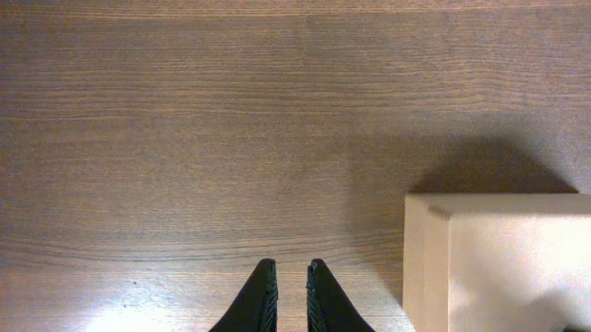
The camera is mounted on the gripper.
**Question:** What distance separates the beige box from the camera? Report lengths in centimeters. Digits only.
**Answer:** 23.3

